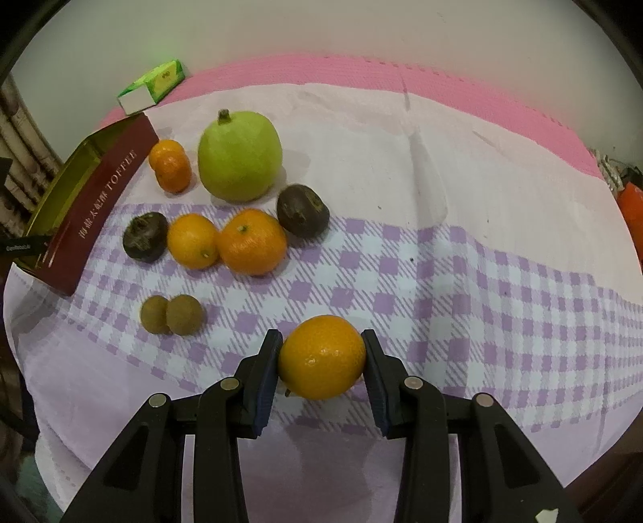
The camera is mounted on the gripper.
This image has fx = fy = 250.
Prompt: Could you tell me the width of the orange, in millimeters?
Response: 37 millimetres, roughly.

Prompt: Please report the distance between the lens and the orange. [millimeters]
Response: Maybe 89 millimetres.

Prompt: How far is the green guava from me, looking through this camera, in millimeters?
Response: Around 139 millimetres.

